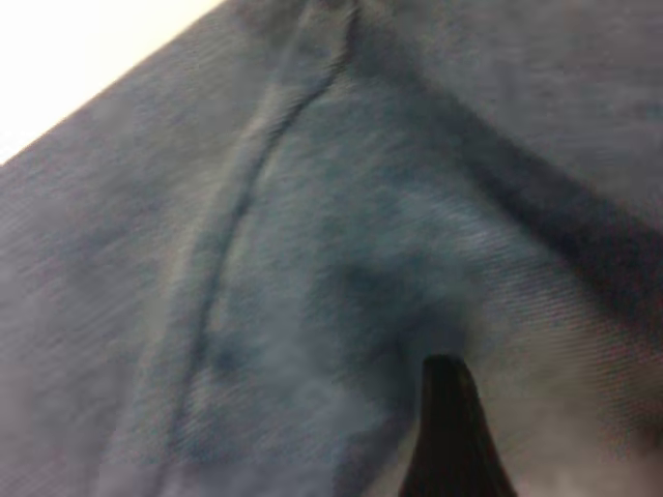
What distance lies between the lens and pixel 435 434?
0.096 metres
